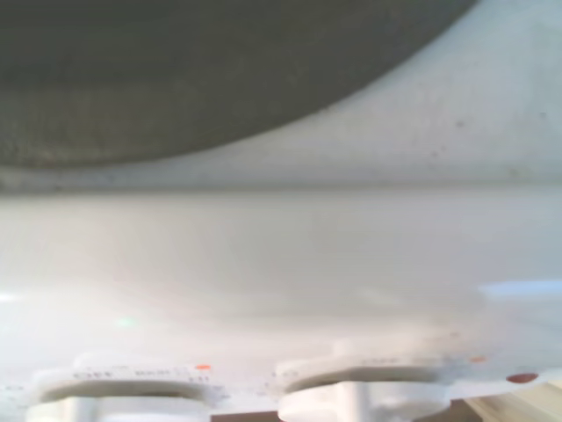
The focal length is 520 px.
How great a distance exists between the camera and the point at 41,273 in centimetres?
9.7

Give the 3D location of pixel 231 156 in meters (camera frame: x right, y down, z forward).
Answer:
(-0.012, -0.012, 0.107)

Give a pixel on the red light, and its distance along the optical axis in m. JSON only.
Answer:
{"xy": [522, 379], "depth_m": 0.160}

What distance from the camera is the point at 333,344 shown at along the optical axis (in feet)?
0.386

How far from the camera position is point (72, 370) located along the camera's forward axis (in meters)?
0.123

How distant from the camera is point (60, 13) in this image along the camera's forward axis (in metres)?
0.106

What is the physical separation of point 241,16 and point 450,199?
0.180ft

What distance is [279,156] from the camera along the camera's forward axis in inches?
4.24

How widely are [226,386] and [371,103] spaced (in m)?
0.087

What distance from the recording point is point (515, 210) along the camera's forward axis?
0.347 feet

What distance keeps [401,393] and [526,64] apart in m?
0.085

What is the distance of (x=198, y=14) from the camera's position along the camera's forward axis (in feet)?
0.347

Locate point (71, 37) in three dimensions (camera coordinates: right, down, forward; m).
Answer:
(-0.043, -0.035, 0.104)

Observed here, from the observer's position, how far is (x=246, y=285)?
4.02 inches

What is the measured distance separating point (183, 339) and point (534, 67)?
93mm
